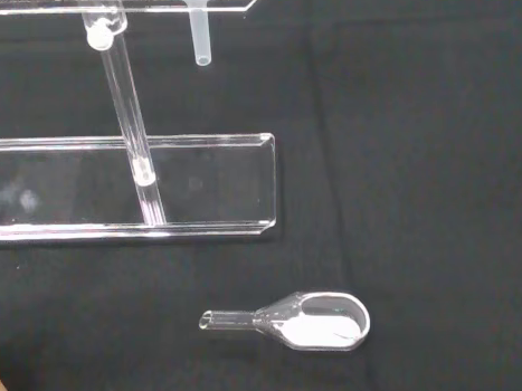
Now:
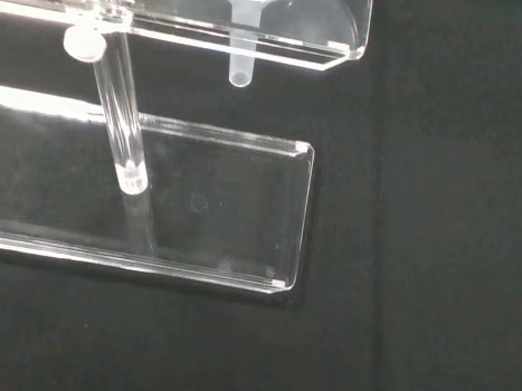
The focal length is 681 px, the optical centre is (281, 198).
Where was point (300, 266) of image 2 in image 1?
[277, 211]
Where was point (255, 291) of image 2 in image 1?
[248, 234]
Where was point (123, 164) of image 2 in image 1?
[135, 158]
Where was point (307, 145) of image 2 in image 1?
[269, 135]
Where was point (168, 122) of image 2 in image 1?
[165, 138]
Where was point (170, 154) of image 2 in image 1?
[169, 159]
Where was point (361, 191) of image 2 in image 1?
[315, 158]
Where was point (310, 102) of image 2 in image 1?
[267, 110]
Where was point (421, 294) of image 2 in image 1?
[372, 214]
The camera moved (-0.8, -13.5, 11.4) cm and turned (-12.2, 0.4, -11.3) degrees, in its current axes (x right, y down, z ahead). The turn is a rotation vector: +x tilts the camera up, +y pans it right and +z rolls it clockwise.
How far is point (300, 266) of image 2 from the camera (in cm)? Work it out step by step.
Same point in image 1: (277, 211)
Lens distortion: small
Corrected for the turn = (277, 211) rotated by (12.2, -0.4, 11.3) degrees = (284, 64)
Disparity in y = 64 - 266 = -202 px
Pixels from centre = 64 - 198 = -134 px
Depth = (focal length × move down - pixels from centre × move ahead) / disparity = (681 × (-13.5) - (-134) × 11.4) / (-202) = (-9193.5 - (-1527.6)) / (-202) = -7665.9 / (-202) = 37.9 cm
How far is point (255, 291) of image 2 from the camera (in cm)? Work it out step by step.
Same point in image 1: (248, 234)
Lens distortion: small
Corrected for the turn = (248, 234) rotated by (12.2, -0.4, 11.3) degrees = (251, 81)
Disparity in y = 81 - 291 = -210 px
Pixels from centre = 81 - 198 = -117 px
Depth = (focal length × move down - pixels from centre × move ahead) / disparity = (681 × (-13.5) - (-117) × 11.4) / (-210) = (-9193.5 - (-1333.8)) / (-210) = -7859.7 / (-210) = 37.4 cm
